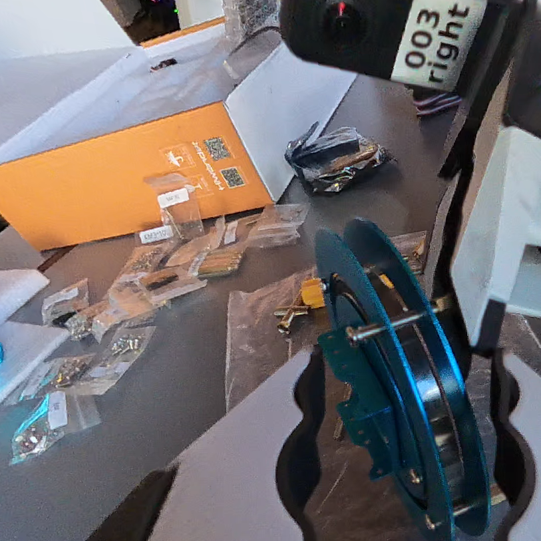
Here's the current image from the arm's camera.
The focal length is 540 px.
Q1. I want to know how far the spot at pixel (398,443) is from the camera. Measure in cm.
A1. 14.7 centimeters

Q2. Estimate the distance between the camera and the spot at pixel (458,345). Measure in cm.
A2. 14.4 centimeters

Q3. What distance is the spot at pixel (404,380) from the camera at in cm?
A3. 12.8 centimeters

